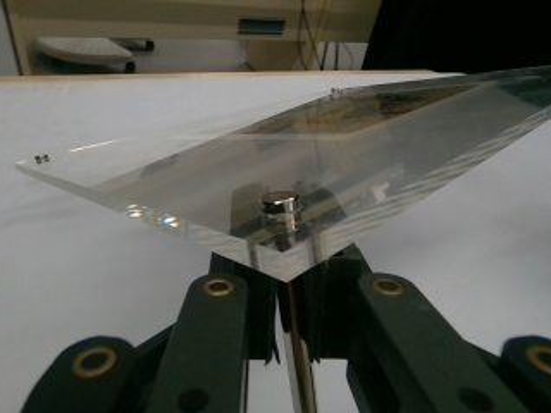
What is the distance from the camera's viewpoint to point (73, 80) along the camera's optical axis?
40.1 cm

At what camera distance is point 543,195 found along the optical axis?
1.349 ft

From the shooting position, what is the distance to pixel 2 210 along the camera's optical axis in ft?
0.788

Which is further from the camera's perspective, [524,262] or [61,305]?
[524,262]

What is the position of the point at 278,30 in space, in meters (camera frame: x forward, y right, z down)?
(1.535, 0.007, -0.724)

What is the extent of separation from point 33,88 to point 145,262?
269mm

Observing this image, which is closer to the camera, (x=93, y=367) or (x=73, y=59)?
(x=93, y=367)

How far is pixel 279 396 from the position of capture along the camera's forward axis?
192 mm

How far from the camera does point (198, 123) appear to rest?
1.254 feet

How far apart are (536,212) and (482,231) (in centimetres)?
8.4

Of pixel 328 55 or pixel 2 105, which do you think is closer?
pixel 2 105

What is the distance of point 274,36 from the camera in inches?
60.91

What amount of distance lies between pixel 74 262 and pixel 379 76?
532 millimetres

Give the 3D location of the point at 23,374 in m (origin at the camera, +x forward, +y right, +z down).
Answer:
(0.170, -0.122, 0.081)

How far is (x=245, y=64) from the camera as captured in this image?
2.113m

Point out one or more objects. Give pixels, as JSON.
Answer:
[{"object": "metal stud", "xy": [278, 205]}]

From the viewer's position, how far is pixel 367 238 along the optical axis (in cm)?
29.8

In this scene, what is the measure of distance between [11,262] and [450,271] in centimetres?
30.2
